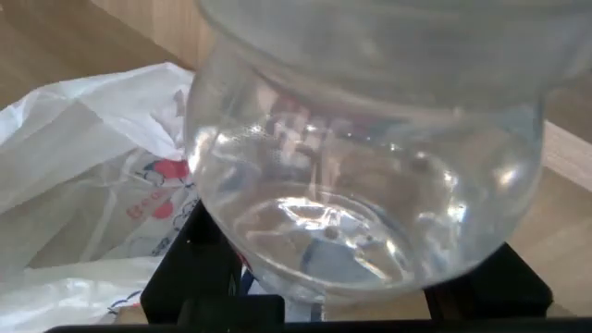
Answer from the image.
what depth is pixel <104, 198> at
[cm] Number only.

33.1

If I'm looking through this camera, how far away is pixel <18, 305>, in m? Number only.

0.188

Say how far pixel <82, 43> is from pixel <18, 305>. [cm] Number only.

48.1

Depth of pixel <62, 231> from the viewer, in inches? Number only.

11.7

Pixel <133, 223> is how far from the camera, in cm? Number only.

32.4

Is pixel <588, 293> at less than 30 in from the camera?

yes

